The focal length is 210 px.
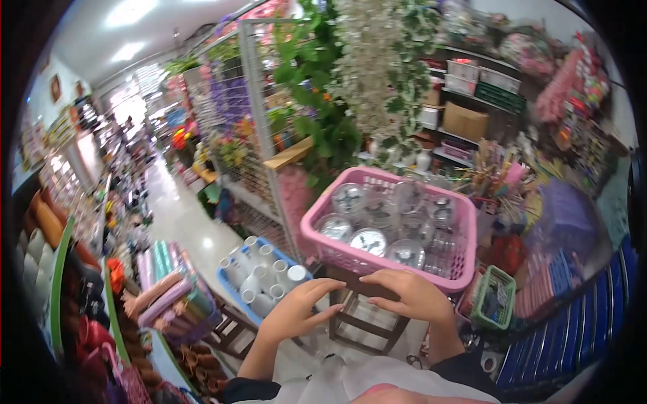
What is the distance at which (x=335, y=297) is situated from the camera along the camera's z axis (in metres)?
0.766

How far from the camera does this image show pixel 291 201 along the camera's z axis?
1.002 m

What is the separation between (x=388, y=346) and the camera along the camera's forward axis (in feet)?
2.777

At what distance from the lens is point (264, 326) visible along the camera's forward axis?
0.932 feet

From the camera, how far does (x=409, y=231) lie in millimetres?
505

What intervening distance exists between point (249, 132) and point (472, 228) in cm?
95.7

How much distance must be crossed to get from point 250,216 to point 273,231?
0.971 ft

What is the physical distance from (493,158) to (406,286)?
1.491 meters

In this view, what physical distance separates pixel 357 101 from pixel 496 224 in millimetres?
1686

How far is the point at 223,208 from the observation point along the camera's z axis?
1546 mm

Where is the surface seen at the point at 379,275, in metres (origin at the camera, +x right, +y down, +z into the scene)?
(0.083, 0.122, 0.310)

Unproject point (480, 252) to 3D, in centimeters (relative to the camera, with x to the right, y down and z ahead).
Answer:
(132.0, 45.2, 139.1)

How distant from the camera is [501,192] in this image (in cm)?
97.2

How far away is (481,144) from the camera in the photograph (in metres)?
1.186

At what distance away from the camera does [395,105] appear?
0.679 metres

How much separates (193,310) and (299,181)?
0.732 meters

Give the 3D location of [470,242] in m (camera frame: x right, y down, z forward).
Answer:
(0.334, 0.101, 0.393)
